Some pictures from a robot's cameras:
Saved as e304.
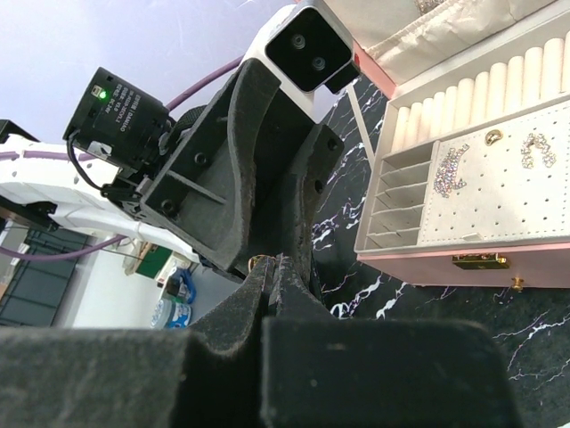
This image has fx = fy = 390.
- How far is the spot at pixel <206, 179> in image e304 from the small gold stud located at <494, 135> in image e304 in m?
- 0.210 meters
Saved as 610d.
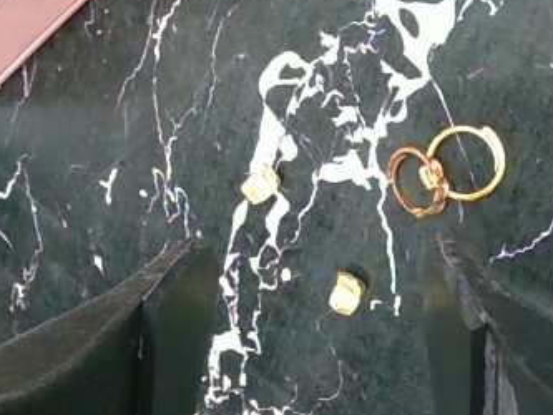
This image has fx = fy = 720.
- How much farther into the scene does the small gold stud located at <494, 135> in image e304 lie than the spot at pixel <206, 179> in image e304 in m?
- 0.078 meters
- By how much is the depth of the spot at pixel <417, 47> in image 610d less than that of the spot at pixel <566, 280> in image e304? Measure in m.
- 0.043 meters
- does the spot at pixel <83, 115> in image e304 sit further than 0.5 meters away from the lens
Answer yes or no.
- no
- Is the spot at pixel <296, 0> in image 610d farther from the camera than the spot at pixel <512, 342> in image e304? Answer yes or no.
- no
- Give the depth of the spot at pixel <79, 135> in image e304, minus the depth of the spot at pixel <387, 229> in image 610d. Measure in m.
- 0.035 meters
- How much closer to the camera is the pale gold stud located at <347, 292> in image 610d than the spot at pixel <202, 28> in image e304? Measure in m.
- 0.414 meters
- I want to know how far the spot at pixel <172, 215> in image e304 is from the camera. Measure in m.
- 0.195 meters
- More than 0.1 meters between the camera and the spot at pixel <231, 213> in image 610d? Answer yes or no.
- yes
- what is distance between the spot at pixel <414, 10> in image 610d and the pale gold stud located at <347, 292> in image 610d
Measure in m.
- 0.090 meters
